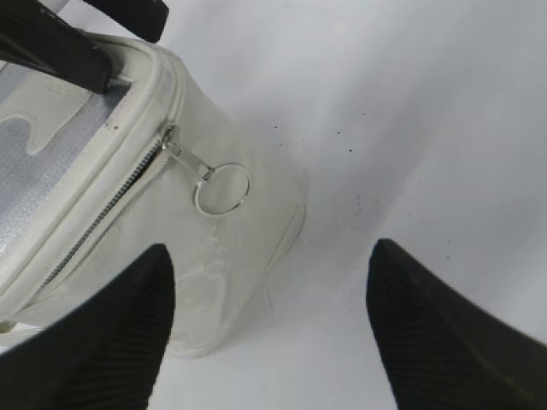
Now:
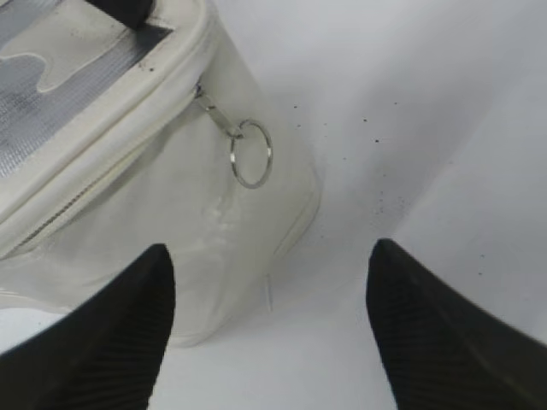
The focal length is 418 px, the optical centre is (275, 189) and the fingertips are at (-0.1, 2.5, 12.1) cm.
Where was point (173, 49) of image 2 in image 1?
[132, 105]
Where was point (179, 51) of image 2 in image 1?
[136, 108]
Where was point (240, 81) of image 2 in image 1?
[206, 122]
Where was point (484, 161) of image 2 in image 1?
[448, 158]
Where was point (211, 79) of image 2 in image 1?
[175, 125]
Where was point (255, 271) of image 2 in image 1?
[253, 282]
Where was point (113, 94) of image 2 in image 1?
[88, 153]
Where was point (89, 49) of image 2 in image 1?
[66, 106]
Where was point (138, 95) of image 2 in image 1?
[107, 152]
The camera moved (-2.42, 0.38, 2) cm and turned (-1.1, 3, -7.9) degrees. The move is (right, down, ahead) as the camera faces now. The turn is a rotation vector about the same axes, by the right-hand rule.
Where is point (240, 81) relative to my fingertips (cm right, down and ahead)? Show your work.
Match in image 1: (206, 122)
Lens distortion: small
Without the rotation = (206, 122) rotated by (1.1, -3, 7.9) degrees = (194, 103)
Shift in x = 194 - 240 = -46 px
Pixels from centre = 194 - 275 = -81 px
Depth = (focal length · move right - pixels from centre · move ahead) / shift = (418 · (-2.42) - (-81) · 2) / (-46) = (-1011.56 - (-162)) / (-46) = -849.56 / (-46) = 18.5 cm
Right of the camera = (x - centre x) · depth / focal length = (240 - 275) · 18.5 / 418 = -1.5 cm
Down from the camera = (y - centre y) · depth / focal length = (81 - 189) · 18.5 / 418 = -4.8 cm
From the fingertips = (right, down, depth) - fingertips = (-1.5, -4.8, 18.5) - (-0.1, 2.5, 12.1) = (-1.4, -7.3, 6.4) cm
Between the fingers? no
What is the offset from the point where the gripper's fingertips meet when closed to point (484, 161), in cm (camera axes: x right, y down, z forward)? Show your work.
Match in image 1: (448, 158)
Lens distortion: small
Without the rotation = (448, 158) rotated by (1.1, -3, 7.9) degrees = (426, 173)
Shift in x = 426 - 484 = -58 px
Pixels from centre = 426 - 275 = 151 px
Depth = (focal length · move right - pixels from centre · move ahead) / shift = (418 · (-2.42) - 151 · 2) / (-58) = (-1011.56 - 302) / (-58) = -1313.56 / (-58) = 22.6 cm
Right of the camera = (x - centre x) · depth / focal length = (484 - 275) · 22.6 / 418 = 11.3 cm
Down from the camera = (y - centre y) · depth / focal length = (161 - 189) · 22.6 / 418 = -1.5 cm
From the fingertips = (right, down, depth) - fingertips = (11.3, -1.5, 22.6) - (-0.1, 2.5, 12.1) = (11.4, -4.0, 10.5) cm
Between the fingers? no
